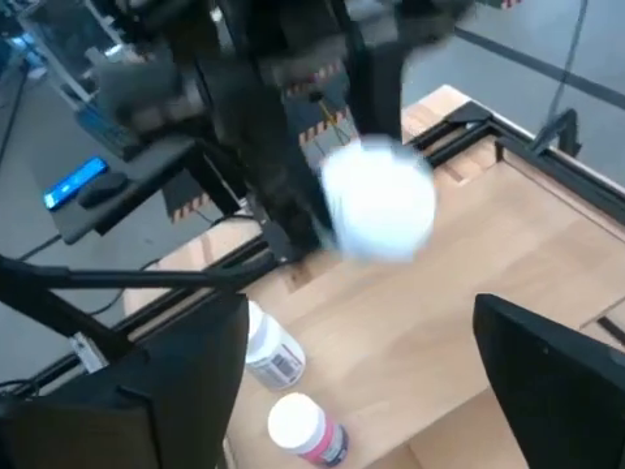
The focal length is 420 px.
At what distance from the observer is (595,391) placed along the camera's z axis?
6.4 centimetres

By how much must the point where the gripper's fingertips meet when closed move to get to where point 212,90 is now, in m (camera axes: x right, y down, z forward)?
(-0.056, -0.080, 0.072)

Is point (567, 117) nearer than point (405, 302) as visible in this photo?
No

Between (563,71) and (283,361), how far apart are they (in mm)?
2165

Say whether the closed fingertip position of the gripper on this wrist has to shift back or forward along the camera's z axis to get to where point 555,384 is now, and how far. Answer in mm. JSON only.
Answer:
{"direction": "back", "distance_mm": 36}

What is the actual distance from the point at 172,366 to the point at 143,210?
104.18 inches

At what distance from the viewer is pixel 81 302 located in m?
0.678

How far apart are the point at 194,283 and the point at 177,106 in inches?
20.02

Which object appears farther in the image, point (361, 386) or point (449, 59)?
point (449, 59)

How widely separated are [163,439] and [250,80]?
15.5 cm

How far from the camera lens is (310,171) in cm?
20.0

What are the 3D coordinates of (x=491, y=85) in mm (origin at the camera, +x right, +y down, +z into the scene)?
(902, -749, 2090)

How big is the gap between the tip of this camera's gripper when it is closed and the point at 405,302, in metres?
0.321

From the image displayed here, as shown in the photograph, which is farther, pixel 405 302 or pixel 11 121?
pixel 11 121

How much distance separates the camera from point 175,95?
182 mm

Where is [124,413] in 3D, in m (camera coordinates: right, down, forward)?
(-0.024, 0.023, 0.053)

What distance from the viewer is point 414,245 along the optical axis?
175 mm

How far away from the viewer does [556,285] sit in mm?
370

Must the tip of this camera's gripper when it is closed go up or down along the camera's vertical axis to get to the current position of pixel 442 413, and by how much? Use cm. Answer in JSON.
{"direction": "down", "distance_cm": 12.8}

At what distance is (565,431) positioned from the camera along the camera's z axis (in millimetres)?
71

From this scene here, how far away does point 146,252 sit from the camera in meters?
2.249

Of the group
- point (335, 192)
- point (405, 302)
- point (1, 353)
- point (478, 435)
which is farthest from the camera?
point (1, 353)

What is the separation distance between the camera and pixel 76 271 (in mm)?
589

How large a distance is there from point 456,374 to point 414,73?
2.337 m

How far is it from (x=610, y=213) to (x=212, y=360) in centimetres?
43.0

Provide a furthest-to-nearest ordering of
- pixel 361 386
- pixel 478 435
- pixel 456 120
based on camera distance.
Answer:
pixel 456 120 → pixel 478 435 → pixel 361 386

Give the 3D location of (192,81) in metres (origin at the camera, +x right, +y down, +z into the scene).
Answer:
(-0.052, -0.066, 0.183)
